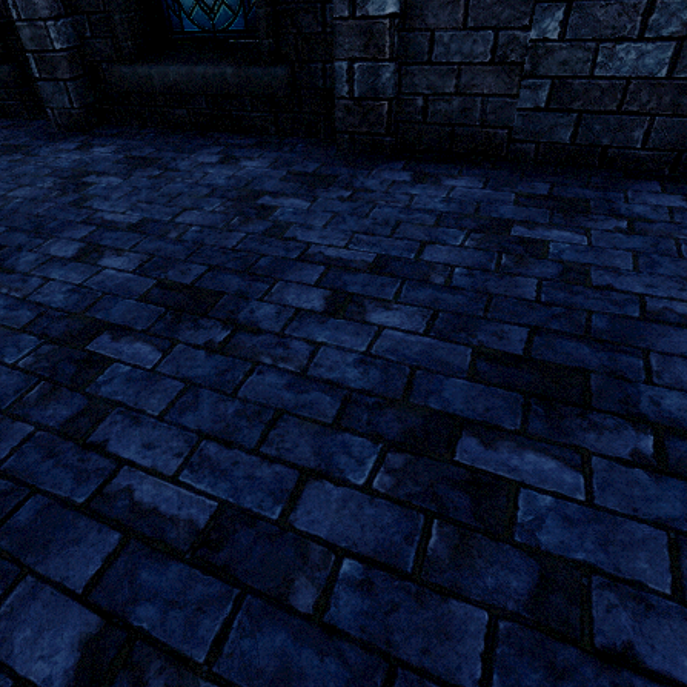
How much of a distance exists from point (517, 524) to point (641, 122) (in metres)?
2.74

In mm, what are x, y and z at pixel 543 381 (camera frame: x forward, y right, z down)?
(1798, 680, 126)

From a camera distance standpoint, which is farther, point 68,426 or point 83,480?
point 68,426

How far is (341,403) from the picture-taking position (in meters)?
1.72

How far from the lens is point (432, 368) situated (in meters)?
1.85

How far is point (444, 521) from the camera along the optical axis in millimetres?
1393

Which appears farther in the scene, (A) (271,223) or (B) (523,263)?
(A) (271,223)

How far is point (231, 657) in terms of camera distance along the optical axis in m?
1.13

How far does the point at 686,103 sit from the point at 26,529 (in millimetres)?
3722

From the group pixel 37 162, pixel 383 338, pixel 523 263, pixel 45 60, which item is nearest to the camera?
pixel 383 338

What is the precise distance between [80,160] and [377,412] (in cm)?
354

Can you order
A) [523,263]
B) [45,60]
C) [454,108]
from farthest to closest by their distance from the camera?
[45,60], [454,108], [523,263]

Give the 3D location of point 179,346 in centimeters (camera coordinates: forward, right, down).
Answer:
(196, -68, 1)

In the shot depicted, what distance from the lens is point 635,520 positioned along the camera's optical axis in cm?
141

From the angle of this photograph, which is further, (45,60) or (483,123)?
(45,60)

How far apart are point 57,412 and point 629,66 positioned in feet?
11.2

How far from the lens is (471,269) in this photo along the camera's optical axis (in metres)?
2.36

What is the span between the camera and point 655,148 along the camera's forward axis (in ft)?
10.1

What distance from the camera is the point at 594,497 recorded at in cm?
146

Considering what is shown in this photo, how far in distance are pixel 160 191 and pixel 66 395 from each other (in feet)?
6.35

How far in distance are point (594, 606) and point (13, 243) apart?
314cm

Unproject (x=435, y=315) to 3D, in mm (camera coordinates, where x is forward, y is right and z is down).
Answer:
(2094, 372, -121)

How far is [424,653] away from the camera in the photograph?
1.15 metres
